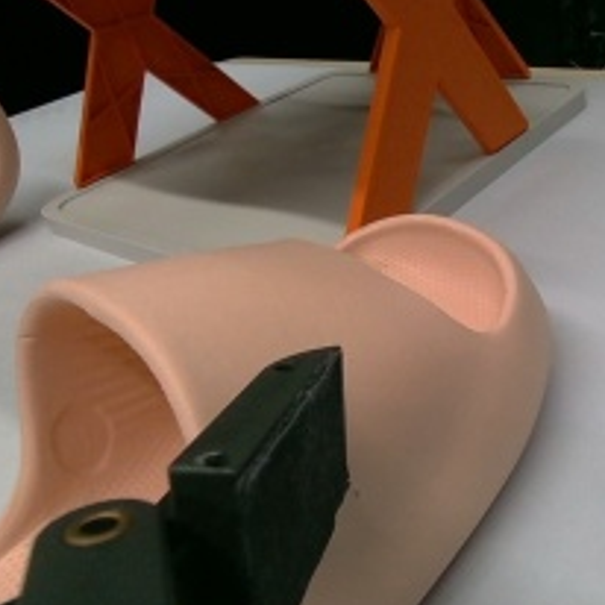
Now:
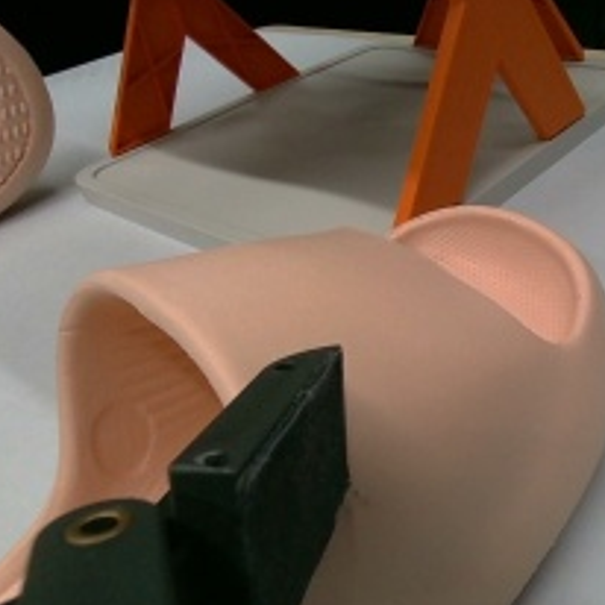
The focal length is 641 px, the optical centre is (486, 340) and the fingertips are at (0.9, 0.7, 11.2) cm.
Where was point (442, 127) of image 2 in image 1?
[385, 145]
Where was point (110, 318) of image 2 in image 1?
[65, 325]
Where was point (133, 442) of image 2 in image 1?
[92, 441]
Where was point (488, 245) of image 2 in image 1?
[428, 250]
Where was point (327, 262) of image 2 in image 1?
[273, 270]
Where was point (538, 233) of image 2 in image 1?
[472, 236]
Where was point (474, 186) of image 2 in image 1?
[421, 199]
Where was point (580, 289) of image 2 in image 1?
[507, 284]
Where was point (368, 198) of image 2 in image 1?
[323, 215]
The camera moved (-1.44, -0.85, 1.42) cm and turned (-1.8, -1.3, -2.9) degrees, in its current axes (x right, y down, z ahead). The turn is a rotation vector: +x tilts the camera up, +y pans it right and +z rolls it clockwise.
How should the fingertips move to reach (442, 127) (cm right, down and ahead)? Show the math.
Same point in image 1: (385, 145)
Lens distortion: small
With the camera's turn undone = (385, 145) rotated by (1.8, 1.3, 2.9) degrees = (409, 119)
Shift in x = 409 - 442 = -33 px
Pixels from centre = 409 - 486 = -77 px
Depth = (focal length · move right - pixels from centre · move ahead) / shift = (641 · (-1.44) - (-77) · 1.42) / (-33) = (-923.04 - (-109.34)) / (-33) = -813.7 / (-33) = 24.7 cm
Right of the camera = (x - centre x) · depth / focal length = (442 - 486) · 24.7 / 641 = -1.7 cm
Down from the camera = (y - centre y) · depth / focal length = (127 - 340) · 24.7 / 641 = -8.2 cm
Offset = (right, down, depth) - fingertips = (-1.7, -8.2, 24.7) - (0.9, 0.7, 11.2) = (-2.6, -8.9, 13.5) cm
Between the fingers? no
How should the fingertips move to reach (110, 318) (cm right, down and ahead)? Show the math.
Same point in image 1: (65, 325)
Lens distortion: small
With the camera's turn undone = (65, 325) rotated by (1.8, 1.3, 2.9) degrees = (87, 285)
Shift in y = 285 - 318 = -33 px
Pixels from centre = 285 - 340 = -55 px
Depth = (focal length · move down - pixels from centre · move ahead) / shift = (641 · (-0.85) - (-55) · 1.42) / (-33) = (-544.85 - (-78.1)) / (-33) = -466.75 / (-33) = 14.1 cm
Right of the camera = (x - centre x) · depth / focal length = (110 - 486) · 14.1 / 641 = -8.3 cm
Down from the camera = (y - centre y) · depth / focal length = (318 - 340) · 14.1 / 641 = -0.5 cm
Offset = (right, down, depth) - fingertips = (-8.3, -0.5, 14.1) - (0.9, 0.7, 11.2) = (-9.2, -1.2, 2.9) cm
Between the fingers? no
